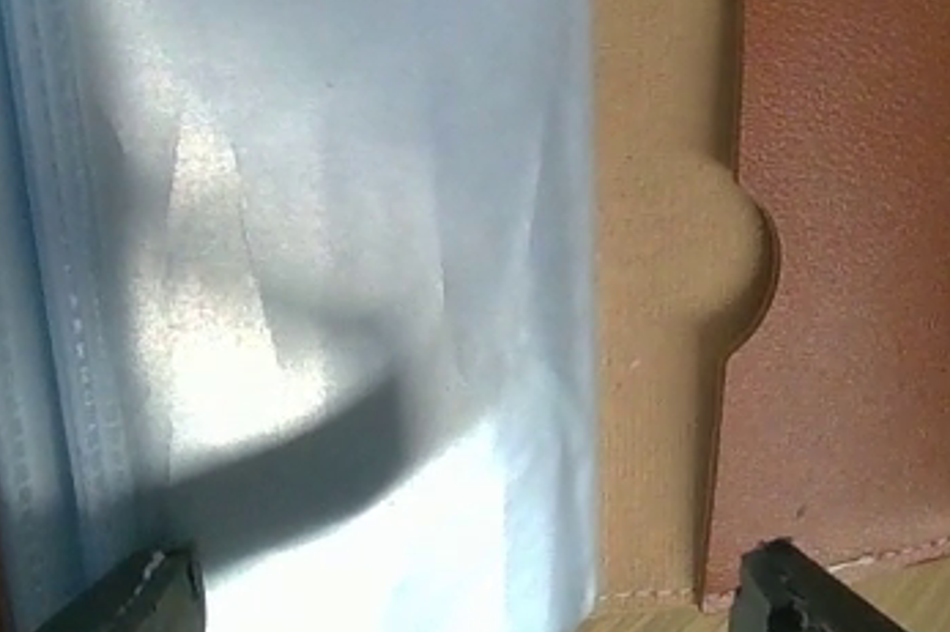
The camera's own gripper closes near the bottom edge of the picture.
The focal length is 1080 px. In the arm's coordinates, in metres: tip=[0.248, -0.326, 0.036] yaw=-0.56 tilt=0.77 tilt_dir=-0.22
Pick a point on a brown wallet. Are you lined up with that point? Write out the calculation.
Brown wallet: pixel (869, 12)
Going straight down, the gripper lands at: (351, 549)
Gap right in the picture ≈ 0.062 m
Gap up in the picture ≈ 0.052 m
Picture right, in the arm's axes = (cos(yaw), sin(yaw)) = (cos(-0.56), sin(-0.56)) = (0.847, -0.531)
Picture up, in the arm's axes = (-sin(yaw), cos(yaw)) = (0.531, 0.847)
Move = gap right × picture right + gap up × picture up = 0.062 × (0.847, -0.531) + 0.052 × (0.531, 0.847) = (0.080, 0.011) m
New position = tip + move = (0.248, -0.326) + (0.080, 0.011) = (0.328, -0.315) m
Distance to move = √(0.080² + 0.011²) = 0.081 m
Lined up (within 0.02 m)? 0.081 ≥ 0.02, so no
